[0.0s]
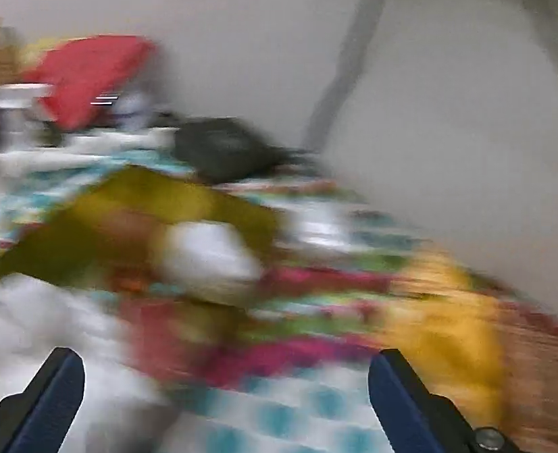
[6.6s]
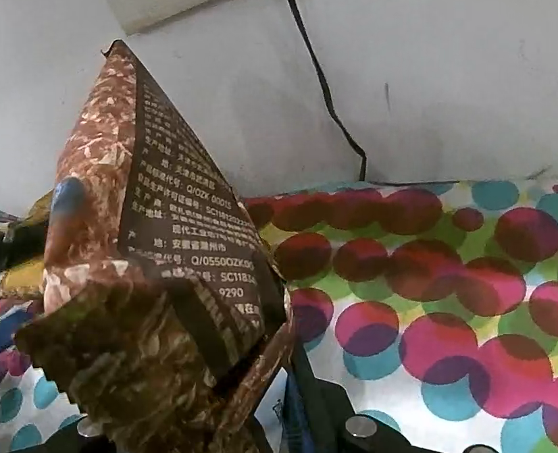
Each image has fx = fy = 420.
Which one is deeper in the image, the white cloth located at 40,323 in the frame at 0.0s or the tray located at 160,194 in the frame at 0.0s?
The tray.
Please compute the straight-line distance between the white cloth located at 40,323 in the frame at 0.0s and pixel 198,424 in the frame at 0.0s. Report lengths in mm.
About 113mm.
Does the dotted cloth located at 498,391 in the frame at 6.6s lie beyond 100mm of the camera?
Yes.
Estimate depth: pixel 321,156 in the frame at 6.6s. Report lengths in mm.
About 242mm.
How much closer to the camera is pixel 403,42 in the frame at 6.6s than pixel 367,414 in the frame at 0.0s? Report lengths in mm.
70mm.
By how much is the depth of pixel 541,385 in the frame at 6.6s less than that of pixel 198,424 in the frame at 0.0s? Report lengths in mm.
105mm.
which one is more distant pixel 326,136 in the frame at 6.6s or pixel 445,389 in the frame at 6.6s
Pixel 326,136 in the frame at 6.6s.
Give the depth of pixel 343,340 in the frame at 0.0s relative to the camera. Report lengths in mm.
About 297mm.
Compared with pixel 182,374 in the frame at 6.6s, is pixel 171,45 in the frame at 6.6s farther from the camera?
Yes.
